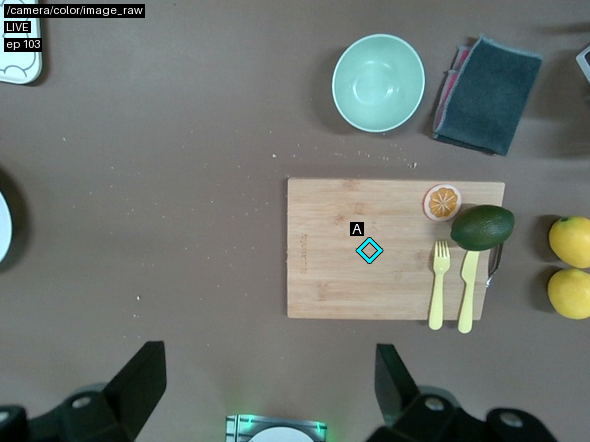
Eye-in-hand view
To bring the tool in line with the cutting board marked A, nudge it right.
